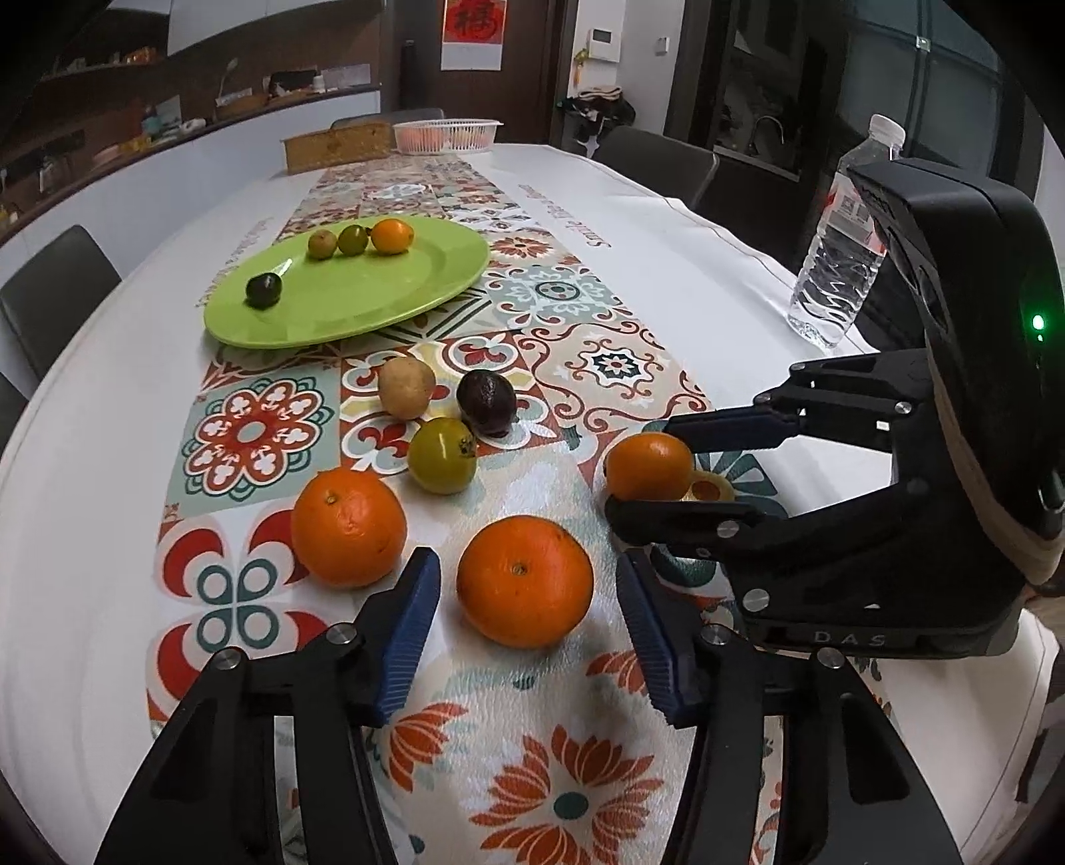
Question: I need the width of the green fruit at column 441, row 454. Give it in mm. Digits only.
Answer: 25

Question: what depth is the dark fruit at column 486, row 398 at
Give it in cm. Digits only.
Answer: 17

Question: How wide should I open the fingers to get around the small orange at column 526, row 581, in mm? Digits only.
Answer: 39

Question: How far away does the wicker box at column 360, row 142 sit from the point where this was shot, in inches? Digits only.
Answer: 27

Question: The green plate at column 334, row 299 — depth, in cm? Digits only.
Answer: 25

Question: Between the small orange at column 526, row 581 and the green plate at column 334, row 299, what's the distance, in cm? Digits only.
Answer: 24

